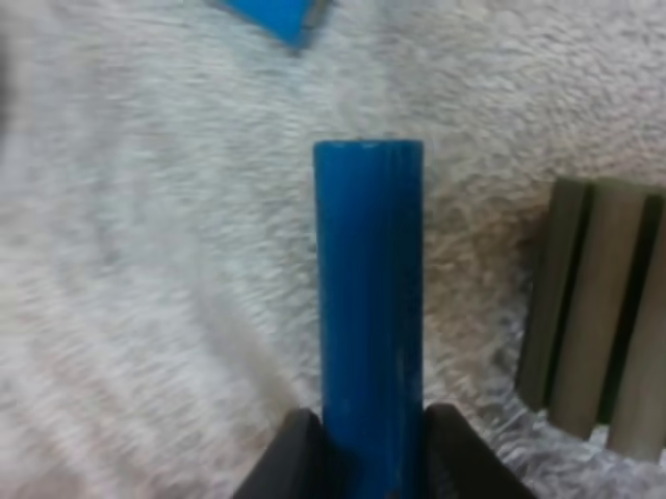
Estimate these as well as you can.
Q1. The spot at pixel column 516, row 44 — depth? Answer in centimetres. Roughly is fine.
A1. 12 centimetres

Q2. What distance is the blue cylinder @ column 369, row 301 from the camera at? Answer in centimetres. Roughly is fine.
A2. 9 centimetres

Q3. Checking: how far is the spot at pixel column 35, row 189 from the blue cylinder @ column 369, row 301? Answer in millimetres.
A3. 88 millimetres

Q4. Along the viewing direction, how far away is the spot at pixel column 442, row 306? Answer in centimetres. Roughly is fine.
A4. 13 centimetres

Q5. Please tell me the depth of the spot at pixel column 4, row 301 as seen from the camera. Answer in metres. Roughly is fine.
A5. 0.14 metres

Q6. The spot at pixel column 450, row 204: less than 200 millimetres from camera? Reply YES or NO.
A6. YES

